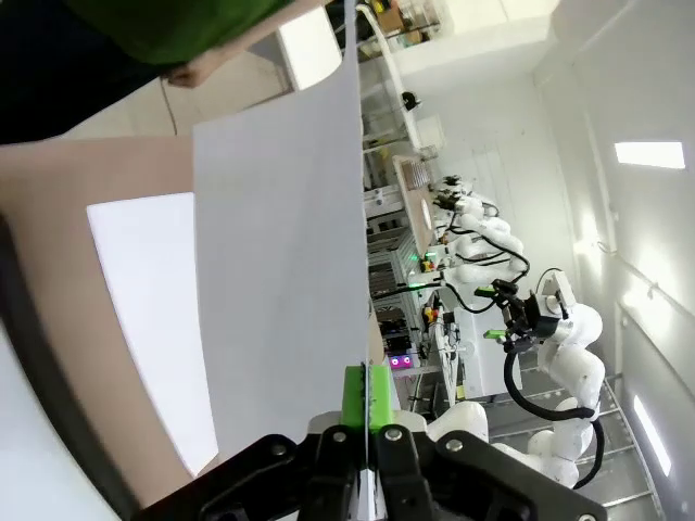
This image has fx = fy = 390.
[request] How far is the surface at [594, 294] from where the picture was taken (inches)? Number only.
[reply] 166.6
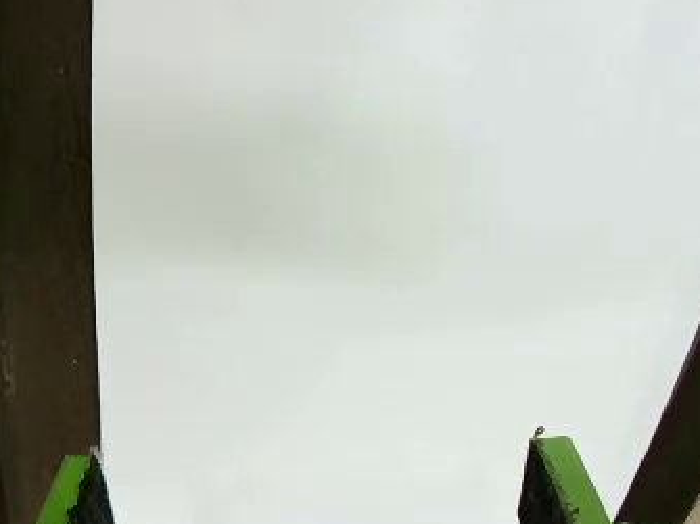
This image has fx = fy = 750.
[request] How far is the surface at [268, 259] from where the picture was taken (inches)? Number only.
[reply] 8.3
